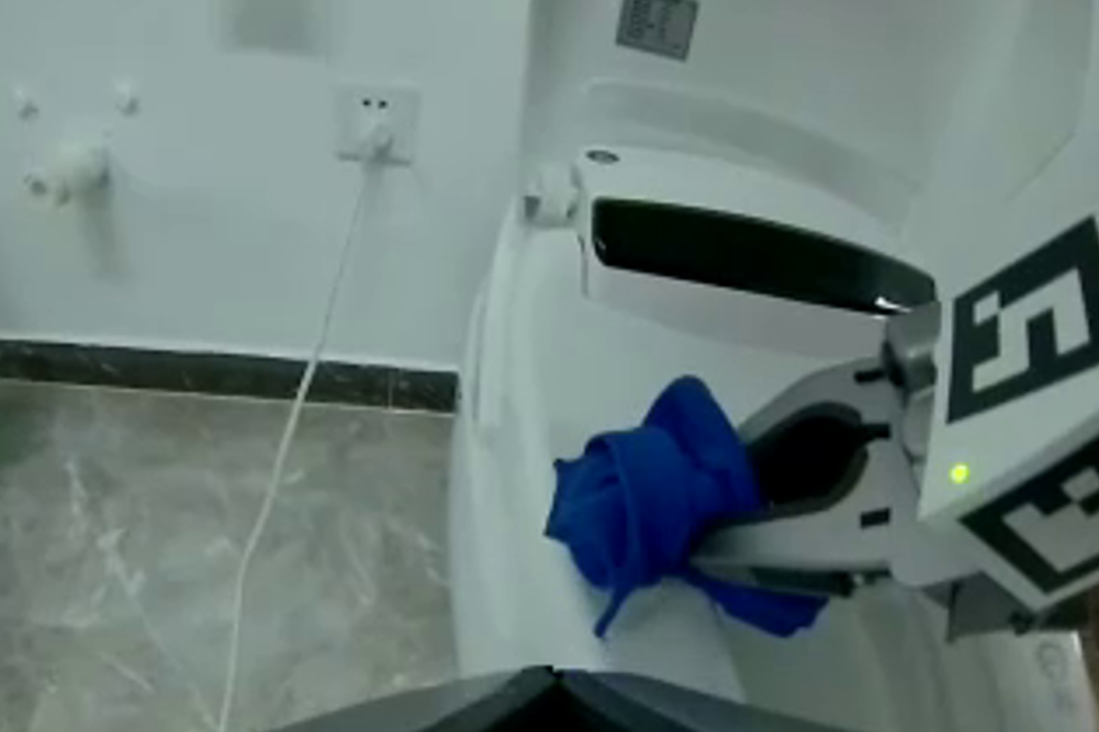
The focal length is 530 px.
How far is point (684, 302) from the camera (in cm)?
30.4
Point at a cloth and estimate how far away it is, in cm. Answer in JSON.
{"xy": [663, 509], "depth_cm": 20.3}
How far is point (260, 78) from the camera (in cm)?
44.4
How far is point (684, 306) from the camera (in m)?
0.30
